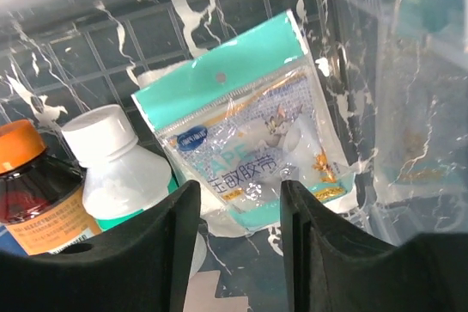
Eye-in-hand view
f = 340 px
[request] Tool tip moves 1 cm along its heading. Still short of the orange cap at 10,145 afterwards?
(1) No
(2) Yes
[reply] 2
[request] State whether the orange cap at 10,145 appears left or right of the gripper.
(1) left
(2) right
[reply] 1
